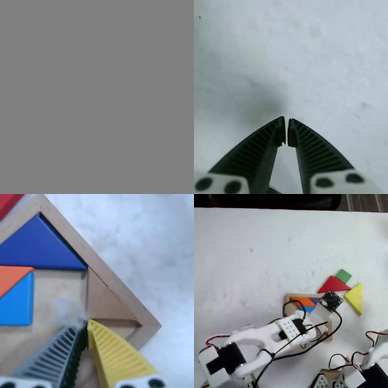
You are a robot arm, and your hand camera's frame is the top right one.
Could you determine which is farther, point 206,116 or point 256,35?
point 206,116

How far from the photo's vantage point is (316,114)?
5.49 inches

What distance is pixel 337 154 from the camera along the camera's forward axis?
0.091 meters

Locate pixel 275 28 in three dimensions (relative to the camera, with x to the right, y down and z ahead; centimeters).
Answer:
(-0.9, -4.3, 11.5)

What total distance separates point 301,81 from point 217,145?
3.71 inches

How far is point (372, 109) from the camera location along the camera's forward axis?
134 mm

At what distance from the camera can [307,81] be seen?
0.128 m

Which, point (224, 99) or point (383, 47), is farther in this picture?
point (224, 99)

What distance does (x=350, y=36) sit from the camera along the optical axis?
0.113 m

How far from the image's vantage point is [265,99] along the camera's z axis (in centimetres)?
13.7

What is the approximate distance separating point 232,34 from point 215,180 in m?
0.087

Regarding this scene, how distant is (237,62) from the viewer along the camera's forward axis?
0.126m

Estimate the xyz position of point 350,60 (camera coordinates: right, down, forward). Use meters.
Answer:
(0.039, -0.024, 0.120)

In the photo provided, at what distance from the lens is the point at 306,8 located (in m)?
0.109

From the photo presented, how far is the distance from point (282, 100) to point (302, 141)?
0.136ft

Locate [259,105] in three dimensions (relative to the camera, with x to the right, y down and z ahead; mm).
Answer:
(-24, 6, 139)

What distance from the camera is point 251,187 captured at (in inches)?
2.90

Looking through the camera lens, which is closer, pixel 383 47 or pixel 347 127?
pixel 383 47

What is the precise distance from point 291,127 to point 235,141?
0.064 m

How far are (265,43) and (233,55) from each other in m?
0.024
